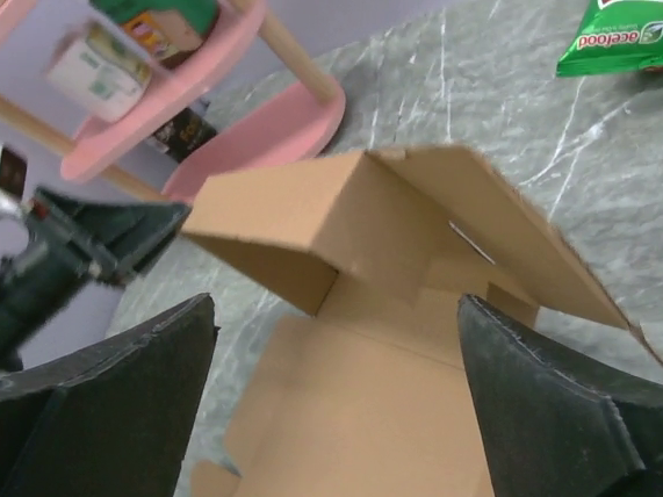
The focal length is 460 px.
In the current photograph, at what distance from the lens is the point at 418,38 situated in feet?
2.096

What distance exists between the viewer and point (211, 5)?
1.843 feet

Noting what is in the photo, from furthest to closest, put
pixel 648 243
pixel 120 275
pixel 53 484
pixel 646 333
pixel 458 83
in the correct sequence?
1. pixel 458 83
2. pixel 120 275
3. pixel 648 243
4. pixel 646 333
5. pixel 53 484

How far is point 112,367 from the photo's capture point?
0.292 feet

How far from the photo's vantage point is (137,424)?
9.9 centimetres

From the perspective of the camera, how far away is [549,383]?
0.080 m

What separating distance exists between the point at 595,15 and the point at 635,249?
0.629 ft

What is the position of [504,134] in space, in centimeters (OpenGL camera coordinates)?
(18.4, 12.1, -47.5)

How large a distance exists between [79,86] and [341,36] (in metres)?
0.401

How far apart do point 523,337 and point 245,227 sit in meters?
0.228

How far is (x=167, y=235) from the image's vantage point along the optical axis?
0.427m

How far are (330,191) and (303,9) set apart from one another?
603mm

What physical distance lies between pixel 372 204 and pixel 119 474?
0.169 meters

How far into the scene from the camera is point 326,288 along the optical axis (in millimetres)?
510

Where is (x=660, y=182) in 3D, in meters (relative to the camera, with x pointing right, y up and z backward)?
(0.269, 0.054, -0.359)

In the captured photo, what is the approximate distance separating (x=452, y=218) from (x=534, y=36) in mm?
383

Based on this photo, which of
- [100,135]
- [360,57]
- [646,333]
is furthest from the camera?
[360,57]

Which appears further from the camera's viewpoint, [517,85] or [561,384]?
[517,85]

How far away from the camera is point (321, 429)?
446 mm

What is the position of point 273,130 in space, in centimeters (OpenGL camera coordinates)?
(-8.8, 18.1, -70.3)

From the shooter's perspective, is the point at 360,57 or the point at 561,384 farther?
the point at 360,57

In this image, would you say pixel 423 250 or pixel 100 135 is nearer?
pixel 423 250

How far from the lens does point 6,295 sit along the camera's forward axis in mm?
374
